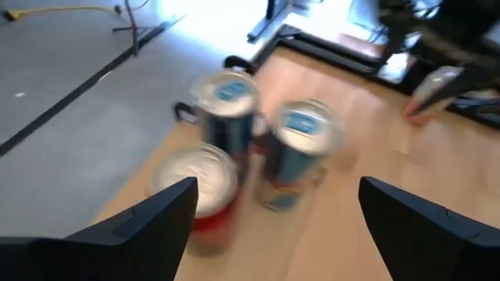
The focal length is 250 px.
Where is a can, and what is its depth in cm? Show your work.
Location: (228, 90)
Edges: (198, 122), (251, 130)
Size in pixels = √((251 - 198)² + (130 - 122)²) = 54 px
Real size ≈ 4.3 cm
Depth = focal length × real size / size in pixels = 250 × 4.3 / 54 = 19.9 cm
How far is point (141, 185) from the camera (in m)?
0.289
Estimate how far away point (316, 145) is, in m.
0.176
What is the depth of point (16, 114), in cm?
152.2
